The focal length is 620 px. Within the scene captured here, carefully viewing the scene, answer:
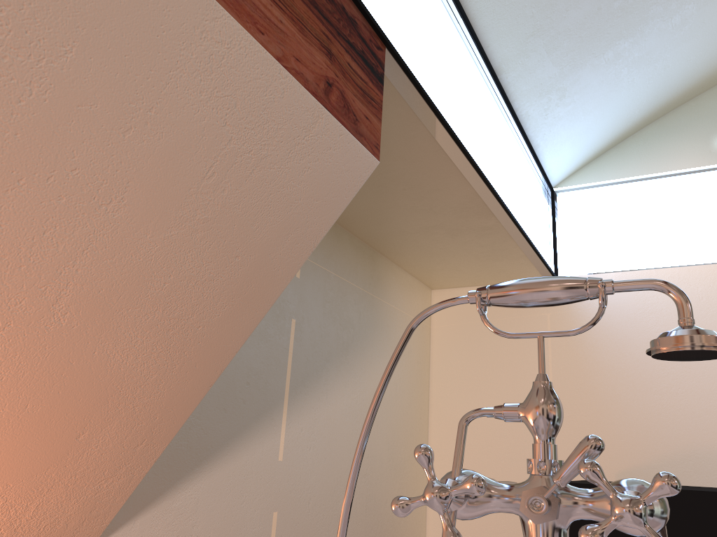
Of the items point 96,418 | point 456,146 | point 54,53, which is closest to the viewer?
point 54,53

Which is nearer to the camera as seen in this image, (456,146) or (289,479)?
(456,146)

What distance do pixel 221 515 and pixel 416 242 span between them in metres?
1.69

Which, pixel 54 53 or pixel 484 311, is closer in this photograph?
pixel 484 311

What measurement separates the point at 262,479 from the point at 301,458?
0.27m

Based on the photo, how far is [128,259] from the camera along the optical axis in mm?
1209

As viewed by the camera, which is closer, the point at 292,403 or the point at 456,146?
the point at 456,146

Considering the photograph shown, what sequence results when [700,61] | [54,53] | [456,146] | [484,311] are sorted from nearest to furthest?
[484,311]
[54,53]
[456,146]
[700,61]

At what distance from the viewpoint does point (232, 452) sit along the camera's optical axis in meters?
2.20

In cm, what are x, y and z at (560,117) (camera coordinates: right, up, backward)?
(109, 95, -334)

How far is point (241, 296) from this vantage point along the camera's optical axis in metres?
1.50

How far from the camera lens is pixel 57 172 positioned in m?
1.02

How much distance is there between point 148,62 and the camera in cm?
103

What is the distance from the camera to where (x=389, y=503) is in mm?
3288

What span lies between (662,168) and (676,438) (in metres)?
1.56

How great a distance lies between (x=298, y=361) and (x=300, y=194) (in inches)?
50.3

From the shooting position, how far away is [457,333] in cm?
393

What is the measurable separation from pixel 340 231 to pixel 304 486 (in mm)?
1212

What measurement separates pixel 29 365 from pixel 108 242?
29 centimetres

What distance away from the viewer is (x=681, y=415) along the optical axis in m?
3.23

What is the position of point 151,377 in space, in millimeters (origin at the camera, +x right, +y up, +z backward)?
(-480, -197, -1439)

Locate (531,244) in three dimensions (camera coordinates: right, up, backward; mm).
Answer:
(881, 250, -3165)

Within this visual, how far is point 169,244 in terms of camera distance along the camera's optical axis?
126 cm
